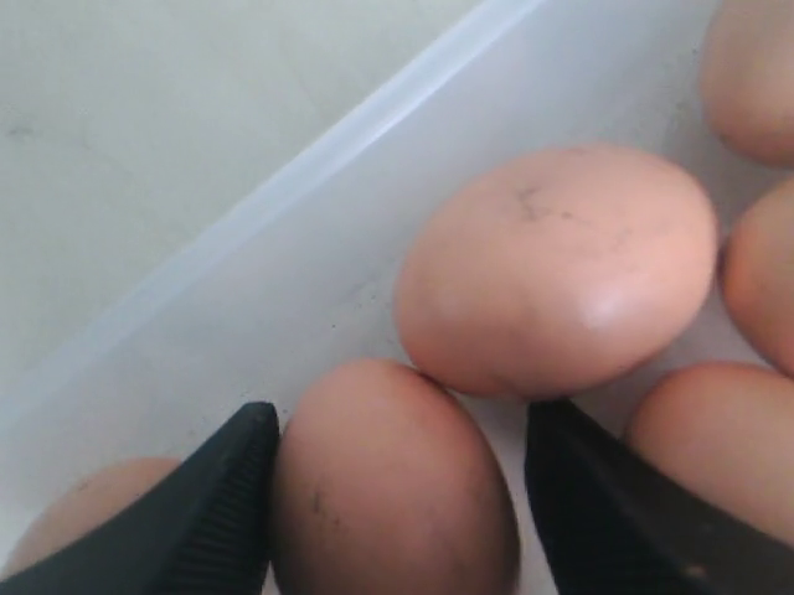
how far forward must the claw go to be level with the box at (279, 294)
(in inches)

About 1.6in

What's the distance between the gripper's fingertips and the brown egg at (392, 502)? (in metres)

About 0.032m

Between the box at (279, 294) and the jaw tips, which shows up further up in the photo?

The box at (279, 294)

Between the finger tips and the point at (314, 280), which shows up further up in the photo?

The point at (314, 280)

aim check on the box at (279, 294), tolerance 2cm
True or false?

False

